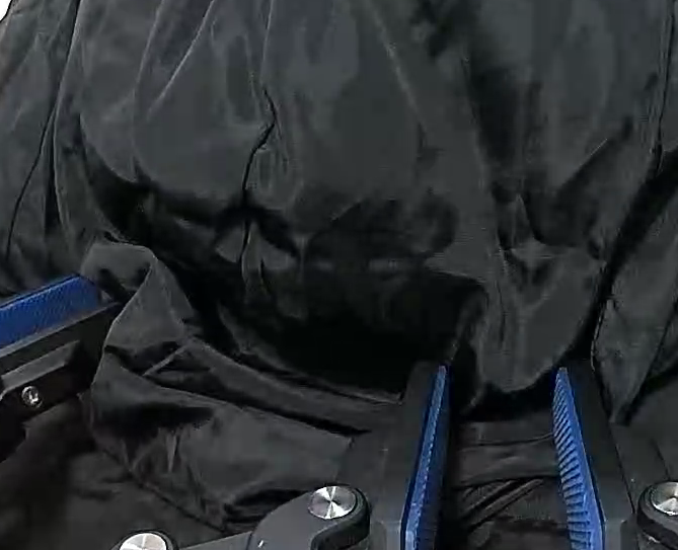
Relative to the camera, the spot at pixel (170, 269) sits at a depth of 14 cm.
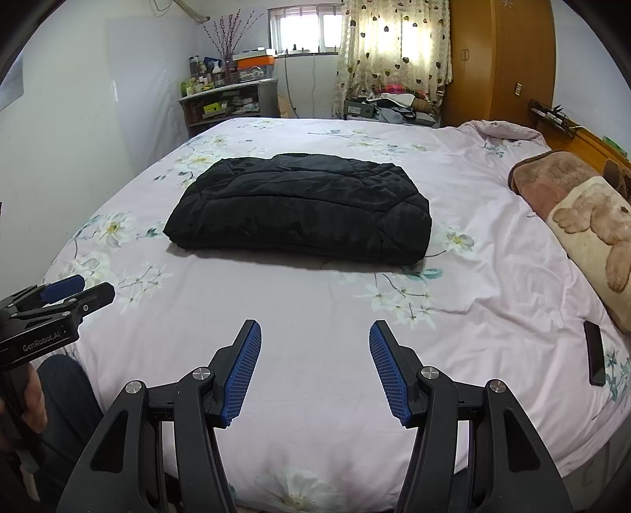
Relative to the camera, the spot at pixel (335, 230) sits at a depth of 38 cm.
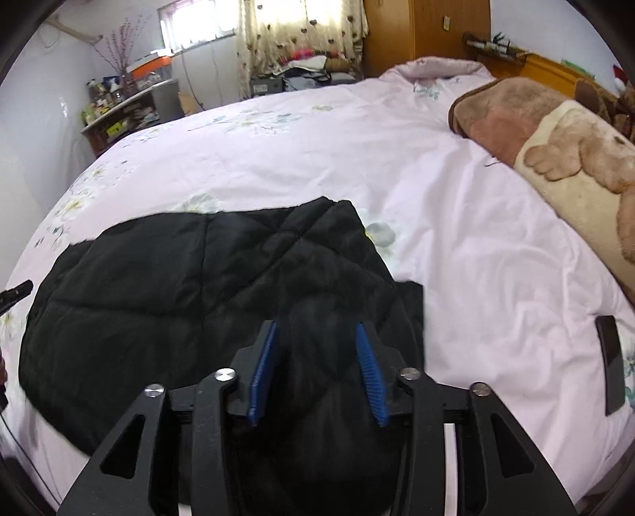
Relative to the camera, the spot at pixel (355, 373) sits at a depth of 13 cm.
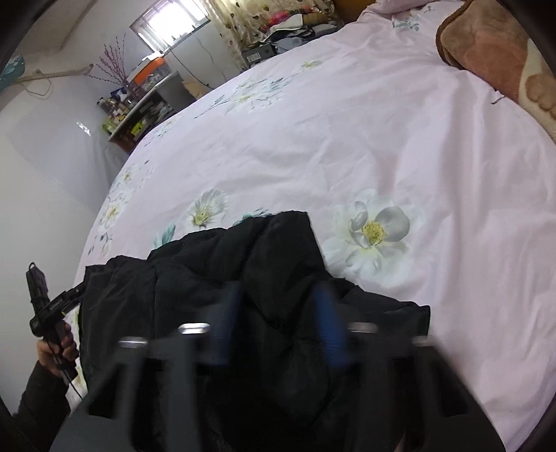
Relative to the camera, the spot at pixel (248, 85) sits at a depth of 62 cm.
